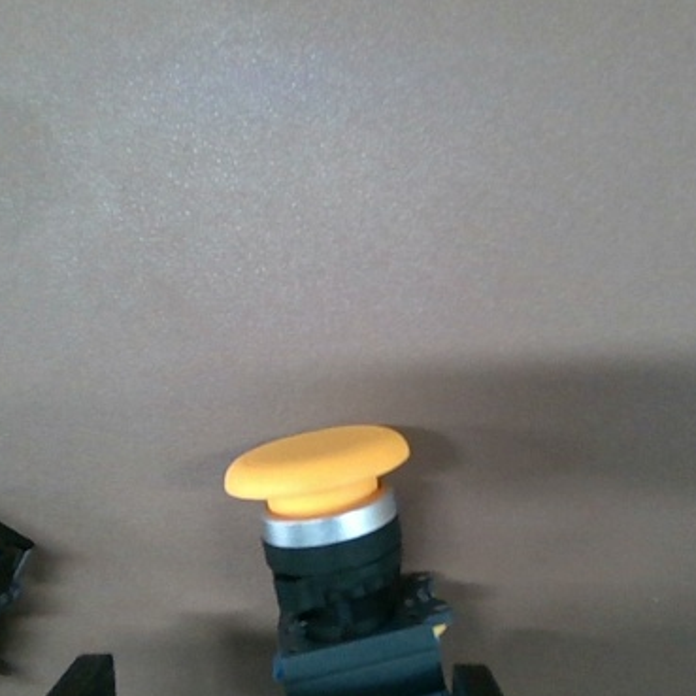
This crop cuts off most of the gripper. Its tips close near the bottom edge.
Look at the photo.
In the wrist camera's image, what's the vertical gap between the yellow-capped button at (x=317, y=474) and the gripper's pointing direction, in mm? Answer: Up: 51 millimetres
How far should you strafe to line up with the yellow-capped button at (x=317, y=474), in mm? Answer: Right: 7 millimetres
